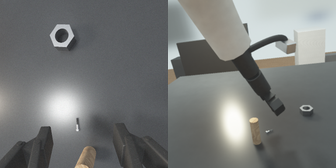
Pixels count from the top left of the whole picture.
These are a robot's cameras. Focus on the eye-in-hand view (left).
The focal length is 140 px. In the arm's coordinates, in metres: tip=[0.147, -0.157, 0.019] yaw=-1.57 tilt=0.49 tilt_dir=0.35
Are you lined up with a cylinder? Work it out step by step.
Cylinder: at (85, 165)
Going straight down, the gripper lands at: (92, 120)
Error right in the image ≈ -0.004 m
Error up in the image ≈ -0.047 m
Image right, in the arm's axes = (cos(yaw), sin(yaw)) = (cos(-1.57), sin(-1.57)) = (0.001, -1.000)
Image up, in the arm's axes = (-sin(yaw), cos(yaw)) = (1.000, 0.001)
Move = error right × image right + error up × image up = -0.004 × (0.001, -1.000) + (-0.047) × (1.000, 0.001) = (-0.047, 0.004) m
Target = tip + move = (0.147, -0.157) + (-0.047, 0.004) = (0.100, -0.153) m
Distance to move = √((-0.047)² + 0.004²) = 0.047 m
Lined up (within 0.02 m)? 0.047 ≥ 0.02, so no
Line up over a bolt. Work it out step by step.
Bolt: at (77, 125)
Going straight down, the gripper lands at: (92, 120)
Error right in the image ≈ -0.027 m
Error up in the image ≈ -0.008 m
Image right, in the arm's axes = (cos(yaw), sin(yaw)) = (cos(-1.57), sin(-1.57)) = (0.001, -1.000)
Image up, in the arm's axes = (-sin(yaw), cos(yaw)) = (1.000, 0.001)
Move = error right × image right + error up × image up = -0.027 × (0.001, -1.000) + (-0.008) × (1.000, 0.001) = (-0.008, 0.027) m
Target = tip + move = (0.147, -0.157) + (-0.008, 0.027) = (0.139, -0.130) m
Distance to move = √((-0.008)² + 0.027²) = 0.028 m
Already lined up (within 0.02 m)? 0.028 ≥ 0.02, so no
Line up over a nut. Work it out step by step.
Nut: at (59, 33)
Going straight down, the gripper lands at: (92, 120)
Error right in the image ≈ -0.051 m
Error up in the image ≈ 0.158 m
Image right, in the arm's axes = (cos(yaw), sin(yaw)) = (cos(-1.57), sin(-1.57)) = (0.001, -1.000)
Image up, in the arm's axes = (-sin(yaw), cos(yaw)) = (1.000, 0.001)
Move = error right × image right + error up × image up = -0.051 × (0.001, -1.000) + 0.158 × (1.000, 0.001) = (0.158, 0.051) m
Target = tip + move = (0.147, -0.157) + (0.158, 0.051) = (0.305, -0.106) m
Distance to move = √(0.158² + 0.051²) = 0.166 m
Already lined up (within 0.02 m)? 0.166 ≥ 0.02, so no
